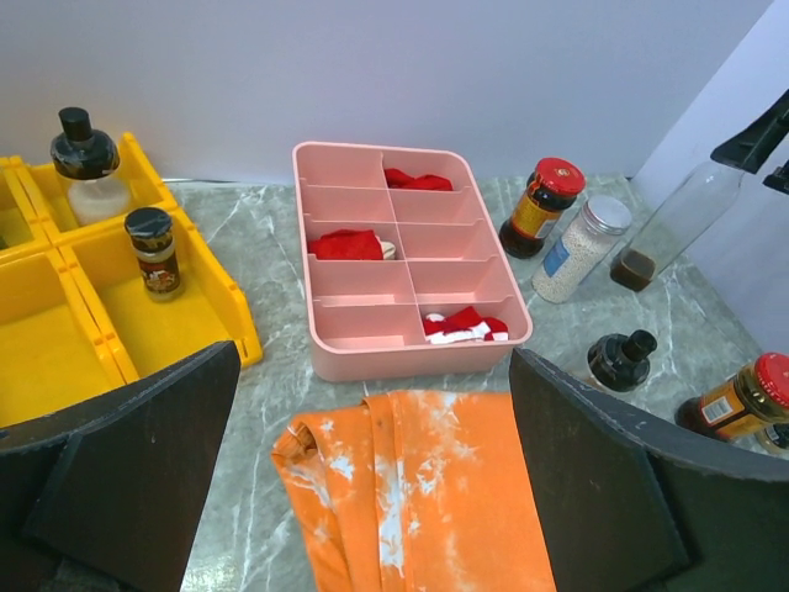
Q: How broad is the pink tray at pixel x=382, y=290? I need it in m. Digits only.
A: 0.232
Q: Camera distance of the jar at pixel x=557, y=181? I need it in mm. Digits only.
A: 596
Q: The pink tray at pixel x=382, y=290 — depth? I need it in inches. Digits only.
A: 23.0
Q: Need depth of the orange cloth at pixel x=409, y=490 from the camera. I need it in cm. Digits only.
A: 43.5
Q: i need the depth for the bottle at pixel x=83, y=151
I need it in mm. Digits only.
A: 471
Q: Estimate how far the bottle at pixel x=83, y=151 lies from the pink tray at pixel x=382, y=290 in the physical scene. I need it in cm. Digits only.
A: 34.3
